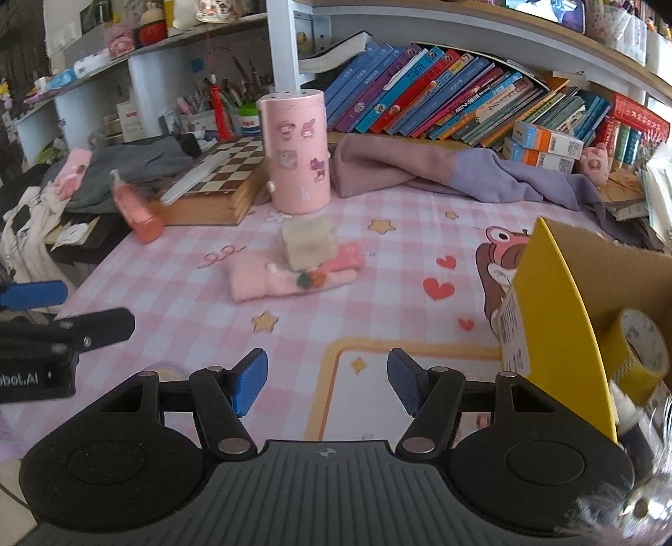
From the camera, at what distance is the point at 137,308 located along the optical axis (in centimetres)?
30.4

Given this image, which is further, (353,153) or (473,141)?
(473,141)

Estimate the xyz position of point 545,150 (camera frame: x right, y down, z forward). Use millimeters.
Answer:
(394, -230, 425)

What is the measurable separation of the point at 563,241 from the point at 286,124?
0.31 meters

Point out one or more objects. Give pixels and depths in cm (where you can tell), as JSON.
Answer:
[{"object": "tape roll", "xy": [643, 353]}, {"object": "yellow cardboard box", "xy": [559, 319], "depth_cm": 15.1}]

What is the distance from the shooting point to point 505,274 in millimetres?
317

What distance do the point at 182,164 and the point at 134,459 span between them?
1.828ft

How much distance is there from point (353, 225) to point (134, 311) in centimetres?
28.3

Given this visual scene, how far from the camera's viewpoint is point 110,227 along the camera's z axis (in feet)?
1.37

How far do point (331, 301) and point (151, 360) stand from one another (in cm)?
18.2

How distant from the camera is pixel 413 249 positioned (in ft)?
1.16

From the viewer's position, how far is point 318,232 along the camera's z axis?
0.30m

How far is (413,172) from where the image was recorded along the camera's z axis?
444 millimetres

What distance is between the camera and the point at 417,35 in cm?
50.9

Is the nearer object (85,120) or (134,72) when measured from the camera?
(134,72)

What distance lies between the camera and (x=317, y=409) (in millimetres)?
221

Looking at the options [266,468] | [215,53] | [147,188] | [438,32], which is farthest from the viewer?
[215,53]

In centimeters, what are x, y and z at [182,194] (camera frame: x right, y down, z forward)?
(-19.9, -11.8, 39.2)
